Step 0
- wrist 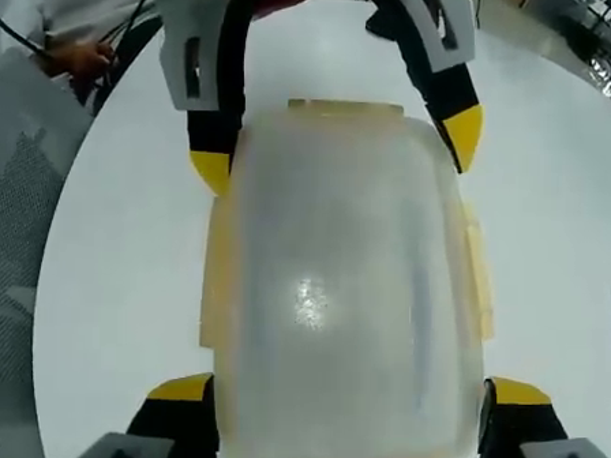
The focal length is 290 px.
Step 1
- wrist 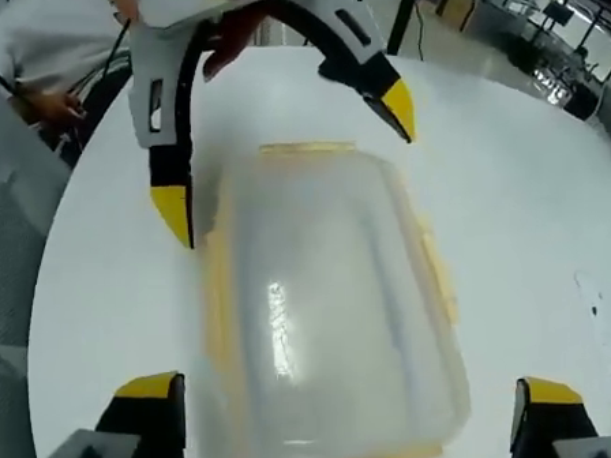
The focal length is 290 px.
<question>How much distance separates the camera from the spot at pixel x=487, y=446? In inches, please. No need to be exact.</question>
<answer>5 inches</answer>
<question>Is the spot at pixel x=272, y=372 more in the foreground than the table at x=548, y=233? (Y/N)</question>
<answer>Y</answer>
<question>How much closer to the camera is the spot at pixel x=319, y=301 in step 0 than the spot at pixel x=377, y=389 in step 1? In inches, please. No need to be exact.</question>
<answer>1 inch</answer>
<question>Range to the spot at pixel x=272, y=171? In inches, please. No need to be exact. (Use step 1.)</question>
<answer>10 inches</answer>
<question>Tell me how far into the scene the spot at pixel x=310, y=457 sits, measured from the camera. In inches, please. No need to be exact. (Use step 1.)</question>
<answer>6 inches</answer>
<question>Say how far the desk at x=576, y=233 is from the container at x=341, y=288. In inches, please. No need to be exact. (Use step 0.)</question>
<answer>10 inches</answer>
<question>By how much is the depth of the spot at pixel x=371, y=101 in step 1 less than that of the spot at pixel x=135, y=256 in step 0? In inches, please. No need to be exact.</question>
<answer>1 inch</answer>
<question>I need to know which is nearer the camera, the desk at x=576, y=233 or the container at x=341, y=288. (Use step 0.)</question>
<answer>the container</answer>
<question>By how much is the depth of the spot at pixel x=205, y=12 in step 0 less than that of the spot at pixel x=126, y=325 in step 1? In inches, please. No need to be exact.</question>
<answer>4 inches</answer>
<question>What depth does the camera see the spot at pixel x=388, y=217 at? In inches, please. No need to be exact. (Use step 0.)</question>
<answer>6 inches</answer>
